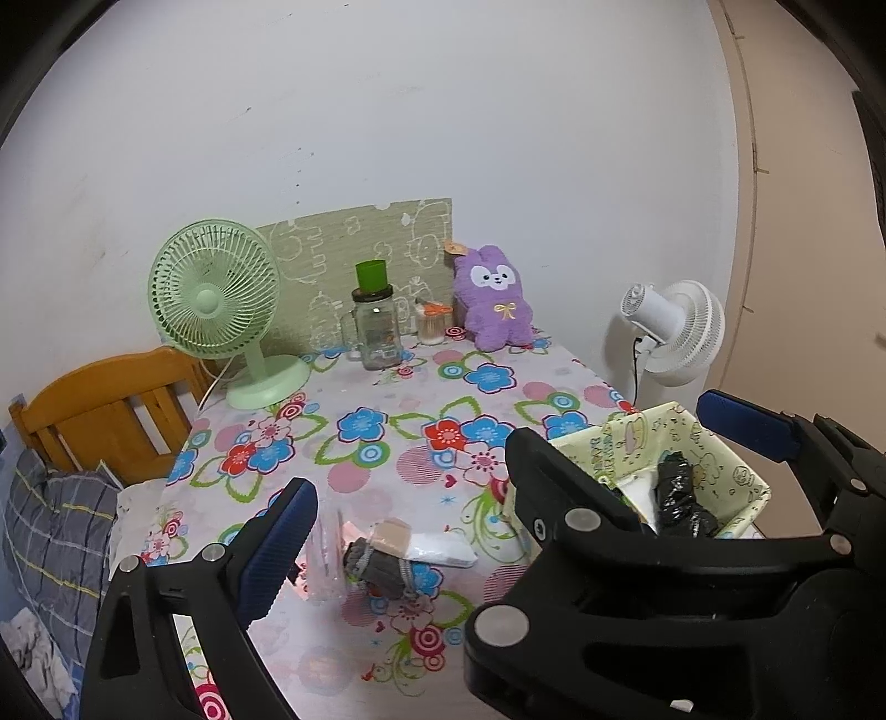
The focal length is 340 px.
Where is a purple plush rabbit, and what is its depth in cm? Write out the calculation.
Location: (496, 302)
Edges: (465, 307), (521, 289)
Size in the image = √((521 − 465)² + (307 − 289)²) = 59 px
Actual size ≈ 11.5 cm
Distance from the camera = focal length × actual size / size in the image = 340 × 11.5 / 59 = 66.3 cm
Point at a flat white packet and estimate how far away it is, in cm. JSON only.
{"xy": [443, 549], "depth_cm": 26.4}
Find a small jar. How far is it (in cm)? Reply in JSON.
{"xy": [431, 324], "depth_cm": 64.9}
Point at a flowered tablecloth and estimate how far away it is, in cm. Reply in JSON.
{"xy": [387, 399], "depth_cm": 51.7}
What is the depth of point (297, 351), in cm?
67.9
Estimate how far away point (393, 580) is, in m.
0.246
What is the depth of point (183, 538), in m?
0.286
